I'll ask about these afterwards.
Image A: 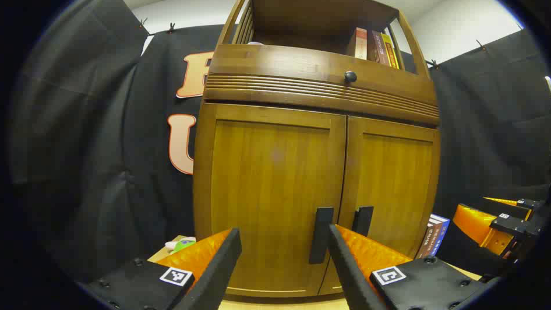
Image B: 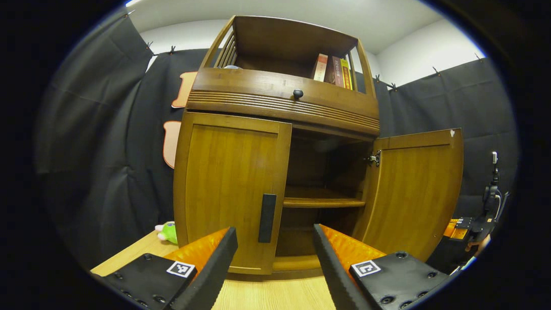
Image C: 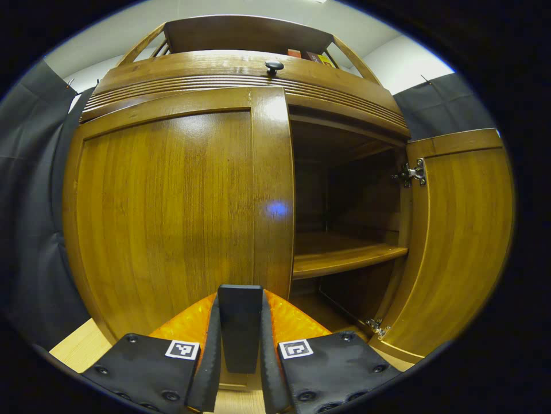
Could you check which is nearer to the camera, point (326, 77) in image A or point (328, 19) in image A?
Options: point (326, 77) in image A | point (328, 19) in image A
point (326, 77) in image A

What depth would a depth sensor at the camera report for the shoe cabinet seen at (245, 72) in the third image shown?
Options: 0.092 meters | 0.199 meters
0.199 meters

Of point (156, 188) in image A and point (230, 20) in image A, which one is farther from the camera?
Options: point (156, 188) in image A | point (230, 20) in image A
point (156, 188) in image A

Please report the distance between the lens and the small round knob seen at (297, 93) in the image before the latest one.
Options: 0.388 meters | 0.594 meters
0.388 meters

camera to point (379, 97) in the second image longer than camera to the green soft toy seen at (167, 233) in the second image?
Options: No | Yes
Yes

